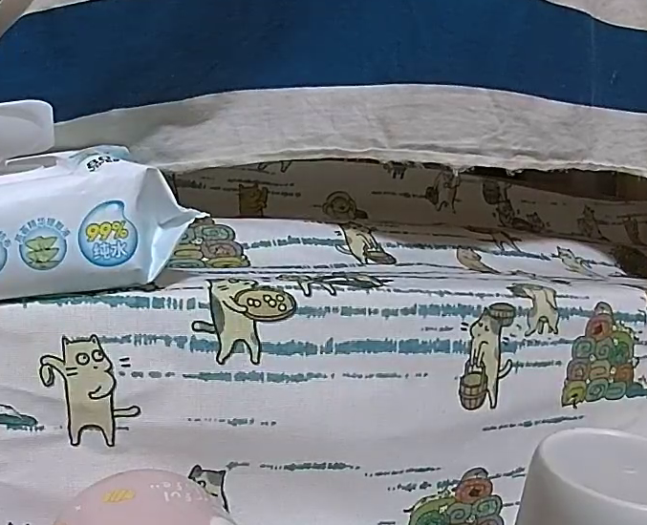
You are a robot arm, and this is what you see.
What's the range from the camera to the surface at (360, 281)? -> It's roughly 30.0 cm from the lens.
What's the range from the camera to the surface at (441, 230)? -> It's roughly 41.7 cm from the lens.
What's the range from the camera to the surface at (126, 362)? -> It's roughly 23.4 cm from the lens.
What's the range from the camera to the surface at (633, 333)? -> It's roughly 34.9 cm from the lens.
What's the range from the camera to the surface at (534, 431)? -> It's roughly 32.3 cm from the lens.
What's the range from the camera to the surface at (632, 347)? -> It's roughly 35.0 cm from the lens.
